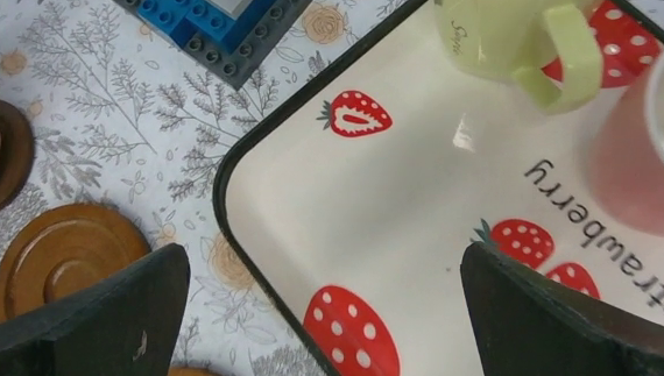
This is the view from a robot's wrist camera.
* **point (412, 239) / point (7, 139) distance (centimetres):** 28.8
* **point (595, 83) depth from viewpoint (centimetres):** 20.3
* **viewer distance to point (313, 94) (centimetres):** 31.0
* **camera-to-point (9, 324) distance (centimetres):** 8.5
